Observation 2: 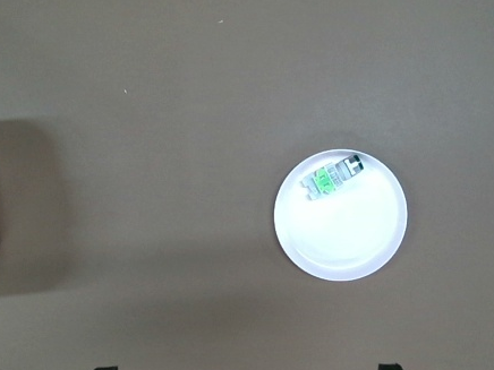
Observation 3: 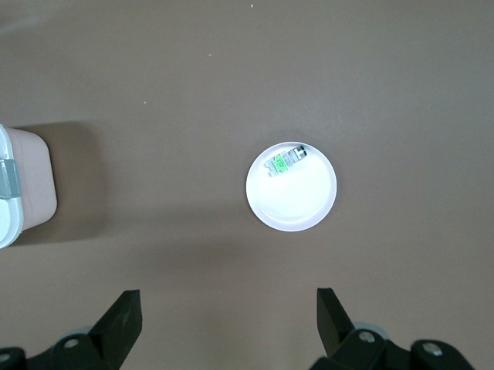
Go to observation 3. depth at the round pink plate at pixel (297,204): 0.63m
